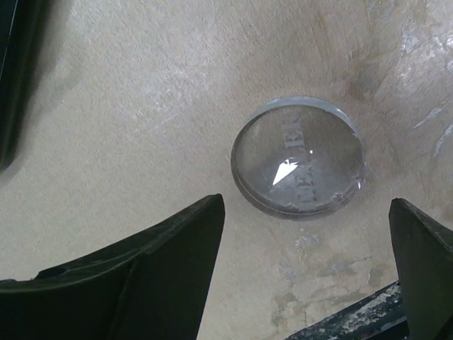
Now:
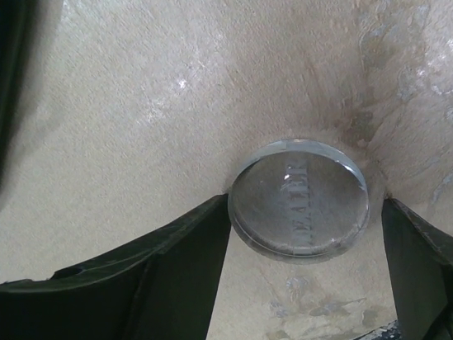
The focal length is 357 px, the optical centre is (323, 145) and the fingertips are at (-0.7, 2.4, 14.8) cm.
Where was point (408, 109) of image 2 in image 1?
[411, 60]
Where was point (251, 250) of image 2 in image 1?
[259, 211]
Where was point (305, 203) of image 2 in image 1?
[305, 158]
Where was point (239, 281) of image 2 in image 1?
[249, 242]
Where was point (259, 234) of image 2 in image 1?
[265, 196]
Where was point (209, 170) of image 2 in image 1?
[221, 126]
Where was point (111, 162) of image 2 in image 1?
[127, 120]
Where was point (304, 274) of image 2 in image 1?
[312, 232]
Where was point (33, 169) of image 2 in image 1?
[50, 129]
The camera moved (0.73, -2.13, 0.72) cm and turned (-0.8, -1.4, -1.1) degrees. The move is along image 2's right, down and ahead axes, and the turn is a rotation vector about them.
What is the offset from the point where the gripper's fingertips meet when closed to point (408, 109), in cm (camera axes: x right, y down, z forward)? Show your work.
In image 1: (411, 60)
Lens distortion: small
Corrected for the turn = (411, 60) rotated by (0.8, 1.4, 1.1) degrees = (422, 56)
Disparity in y = 56 - 109 = -53 px
Pixels from centre = 56 - 145 = -89 px
Depth = (focal length × move down - pixels from centre × move ahead) / disparity = (357 × (-2.13) - (-89) × 0.72) / (-53) = (-760.41 - (-64.08)) / (-53) = -696.33 / (-53) = 13.1 cm
Right of the camera = (x - centre x) × depth / focal length = (408 - 323) × 13.1 / 357 = 3.1 cm
Down from the camera = (y - centre y) × depth / focal length = (109 - 145) × 13.1 / 357 = -1.3 cm
From the fingertips = (right, down, depth) - fingertips = (3.1, -1.3, 13.1) - (-0.7, 2.4, 14.8) = (3.8, -3.7, -1.7) cm
Between the fingers? no
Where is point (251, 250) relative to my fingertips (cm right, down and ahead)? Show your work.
In image 1: (259, 211)
Lens distortion: small
Corrected for the turn = (259, 211) rotated by (0.8, 1.4, 1.1) degrees = (267, 204)
Disparity in y = 204 - 250 = -46 px
Pixels from centre = 204 - 145 = 59 px
Depth = (focal length × move down - pixels from centre × move ahead) / disparity = (357 × (-2.13) - 59 × 0.72) / (-46) = (-760.41 - 42.48) / (-46) = -802.89 / (-46) = 17.5 cm
Right of the camera = (x - centre x) × depth / focal length = (251 - 323) × 17.5 / 357 = -3.5 cm
Down from the camera = (y - centre y) × depth / focal length = (250 - 145) × 17.5 / 357 = 5.1 cm
From the fingertips = (right, down, depth) - fingertips = (-3.5, 5.1, 17.5) - (-0.7, 2.4, 14.8) = (-2.8, 2.7, 2.7) cm
Between the fingers? no
